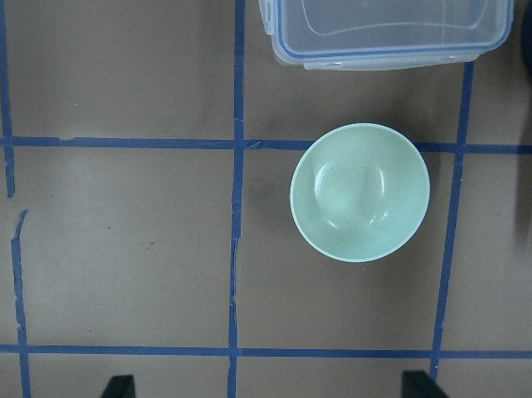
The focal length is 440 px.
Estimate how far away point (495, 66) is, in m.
0.451
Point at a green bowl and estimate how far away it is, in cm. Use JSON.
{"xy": [360, 192], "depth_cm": 47.3}
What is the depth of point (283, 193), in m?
0.476
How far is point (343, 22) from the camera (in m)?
0.370
